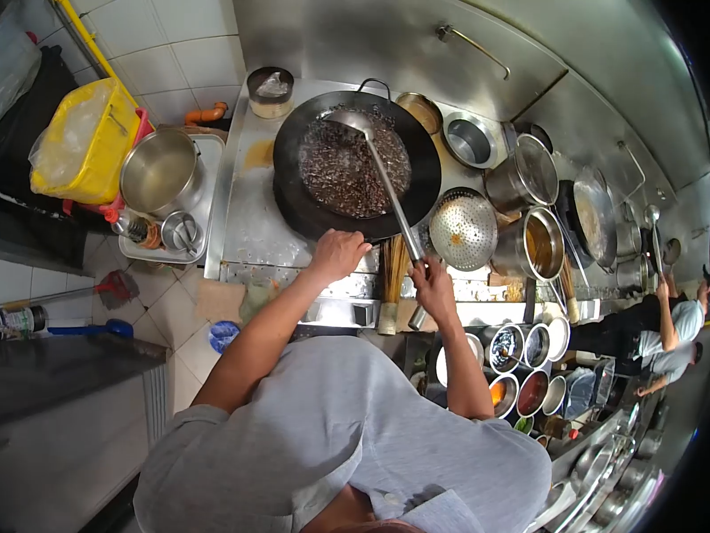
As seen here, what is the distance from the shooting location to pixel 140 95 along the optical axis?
79.6 cm

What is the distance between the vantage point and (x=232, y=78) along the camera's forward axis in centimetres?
87.8

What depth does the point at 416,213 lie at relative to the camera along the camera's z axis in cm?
63.6

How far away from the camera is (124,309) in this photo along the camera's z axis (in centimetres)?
116.5

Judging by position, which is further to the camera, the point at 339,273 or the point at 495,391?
the point at 495,391

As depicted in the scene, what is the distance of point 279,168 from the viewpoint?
24.89 inches

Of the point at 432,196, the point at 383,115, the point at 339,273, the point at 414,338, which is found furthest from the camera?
the point at 414,338

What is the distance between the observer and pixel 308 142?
68.8 cm

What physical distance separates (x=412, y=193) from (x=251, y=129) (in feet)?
1.848

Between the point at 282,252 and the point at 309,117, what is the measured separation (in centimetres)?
39.5

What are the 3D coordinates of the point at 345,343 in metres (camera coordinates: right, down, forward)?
(-0.014, 0.131, 0.456)

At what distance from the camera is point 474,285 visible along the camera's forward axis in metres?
0.873

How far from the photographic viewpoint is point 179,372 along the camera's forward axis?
1223 millimetres

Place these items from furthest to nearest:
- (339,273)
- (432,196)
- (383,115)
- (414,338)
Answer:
(414,338) > (383,115) > (432,196) > (339,273)

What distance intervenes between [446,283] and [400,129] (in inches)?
19.28

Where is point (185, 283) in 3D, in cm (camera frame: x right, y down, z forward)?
(-93.2, 10.6, 130.8)

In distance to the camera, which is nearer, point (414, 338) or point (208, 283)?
point (208, 283)

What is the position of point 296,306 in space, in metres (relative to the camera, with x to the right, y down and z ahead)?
(-0.102, 0.071, 0.472)

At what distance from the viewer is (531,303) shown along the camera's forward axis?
852 mm

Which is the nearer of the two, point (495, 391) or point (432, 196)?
point (432, 196)

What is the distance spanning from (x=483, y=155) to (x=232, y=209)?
0.955m

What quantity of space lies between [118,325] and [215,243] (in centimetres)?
111.7

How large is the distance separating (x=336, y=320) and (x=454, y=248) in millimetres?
432
